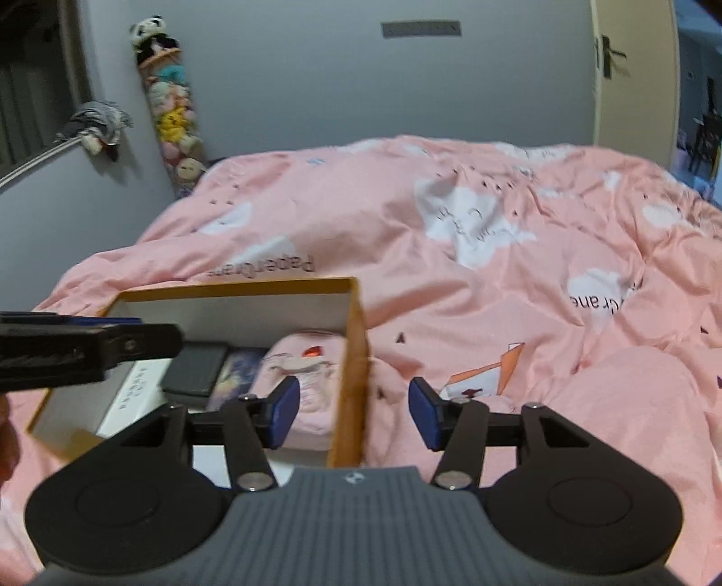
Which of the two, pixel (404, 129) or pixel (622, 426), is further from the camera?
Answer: pixel (404, 129)
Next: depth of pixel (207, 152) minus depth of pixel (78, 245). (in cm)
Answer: 70.1
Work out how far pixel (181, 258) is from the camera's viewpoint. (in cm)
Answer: 51.2
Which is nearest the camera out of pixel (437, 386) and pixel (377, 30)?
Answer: pixel (437, 386)
